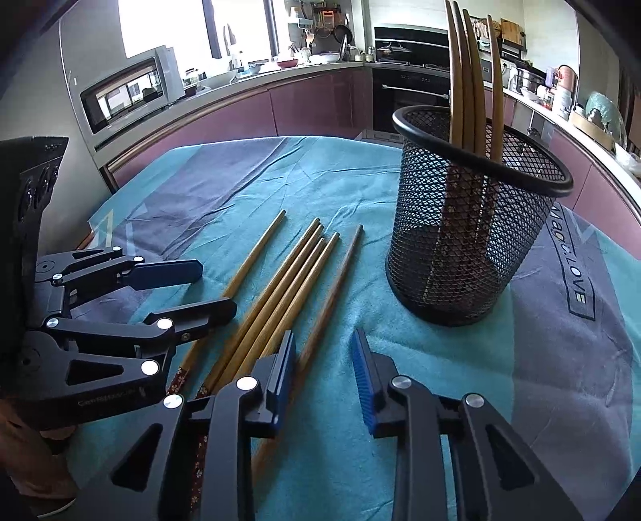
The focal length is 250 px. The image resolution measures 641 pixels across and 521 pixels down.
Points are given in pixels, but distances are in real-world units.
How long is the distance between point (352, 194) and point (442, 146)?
153 millimetres

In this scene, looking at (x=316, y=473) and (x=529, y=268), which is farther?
(x=529, y=268)

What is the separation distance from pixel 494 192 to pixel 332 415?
0.12 metres

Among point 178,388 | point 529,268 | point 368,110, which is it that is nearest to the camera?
point 178,388

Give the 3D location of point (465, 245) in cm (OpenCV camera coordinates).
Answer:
(5.9, -1.3, 8.9)

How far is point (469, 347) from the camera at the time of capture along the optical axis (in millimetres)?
118

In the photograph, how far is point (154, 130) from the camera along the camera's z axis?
1.509 feet

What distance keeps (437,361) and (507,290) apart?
80 millimetres

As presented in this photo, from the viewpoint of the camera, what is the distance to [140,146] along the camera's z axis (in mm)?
442

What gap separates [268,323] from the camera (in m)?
0.14

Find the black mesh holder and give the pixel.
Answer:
[473,224]

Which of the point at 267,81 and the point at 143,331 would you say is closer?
the point at 143,331

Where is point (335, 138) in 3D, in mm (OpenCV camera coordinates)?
(17, -177, 280)

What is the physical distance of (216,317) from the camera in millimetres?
130

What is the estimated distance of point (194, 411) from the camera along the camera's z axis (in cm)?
6.8

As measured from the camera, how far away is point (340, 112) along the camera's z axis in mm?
1522

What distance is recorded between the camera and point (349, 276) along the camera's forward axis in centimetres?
15.7

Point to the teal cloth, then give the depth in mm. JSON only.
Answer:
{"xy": [440, 360], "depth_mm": 116}
